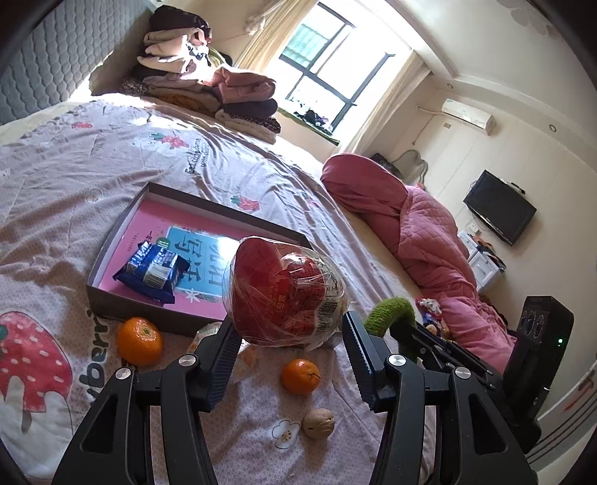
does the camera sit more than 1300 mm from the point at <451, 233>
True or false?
false
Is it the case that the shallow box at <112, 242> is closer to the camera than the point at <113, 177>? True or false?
true
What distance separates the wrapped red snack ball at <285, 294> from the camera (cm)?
9.2 cm
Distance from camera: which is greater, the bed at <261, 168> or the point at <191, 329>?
the bed at <261, 168>
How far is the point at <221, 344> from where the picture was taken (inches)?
3.4 in
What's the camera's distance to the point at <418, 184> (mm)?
2627 mm
